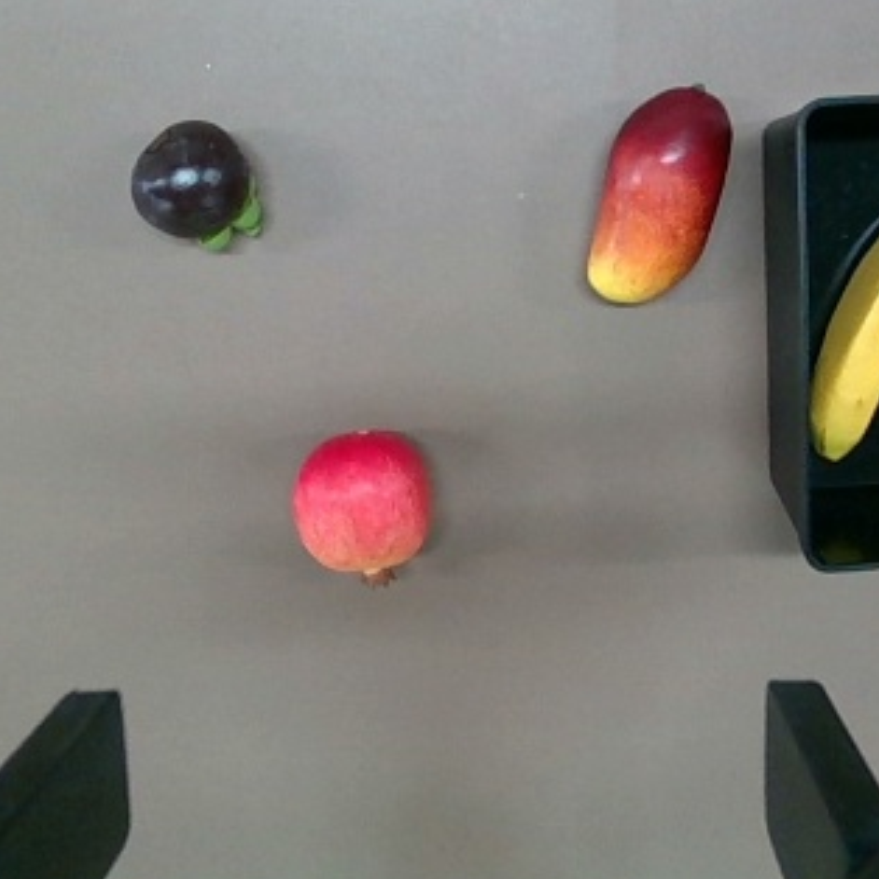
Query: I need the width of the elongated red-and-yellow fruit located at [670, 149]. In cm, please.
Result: About 6.0 cm.
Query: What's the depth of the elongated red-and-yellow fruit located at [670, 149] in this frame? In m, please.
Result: About 0.568 m.
